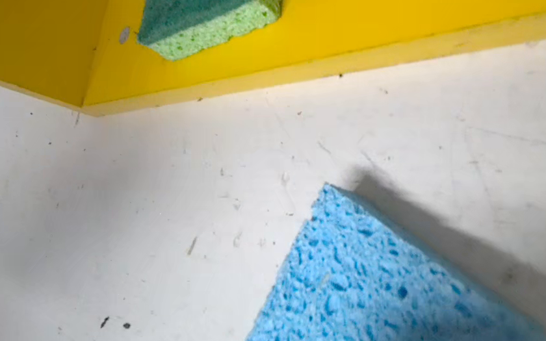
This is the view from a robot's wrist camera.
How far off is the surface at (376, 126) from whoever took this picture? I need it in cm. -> 14.4
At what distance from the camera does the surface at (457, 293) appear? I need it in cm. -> 9.8
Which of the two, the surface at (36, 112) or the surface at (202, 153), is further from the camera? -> surface at (36, 112)
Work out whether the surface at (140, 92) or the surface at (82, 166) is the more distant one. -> surface at (82, 166)
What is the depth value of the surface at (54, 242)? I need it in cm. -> 30.2
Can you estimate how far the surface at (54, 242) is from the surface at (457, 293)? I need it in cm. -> 26.2
